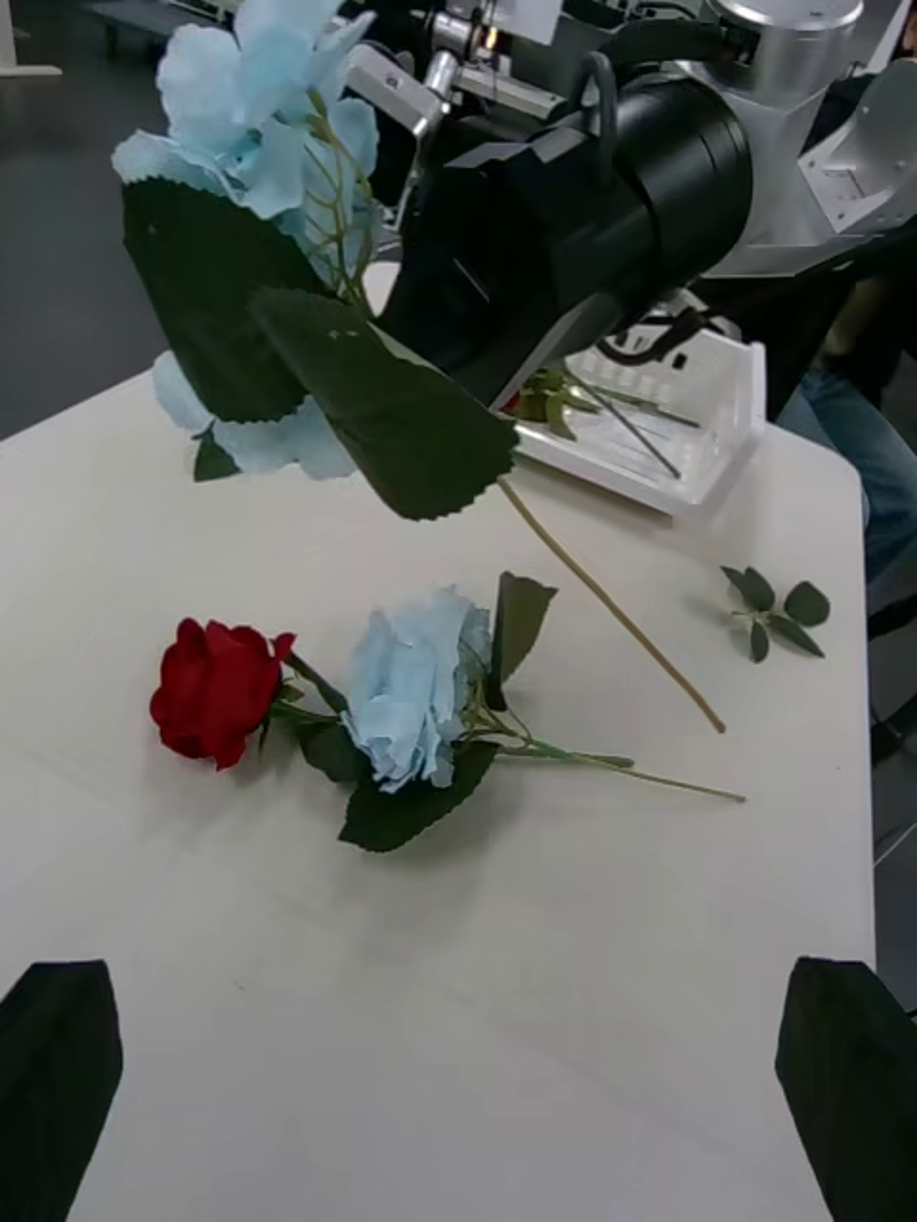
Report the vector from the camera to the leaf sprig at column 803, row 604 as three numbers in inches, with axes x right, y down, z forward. (13.0, -0.3, 27.9)
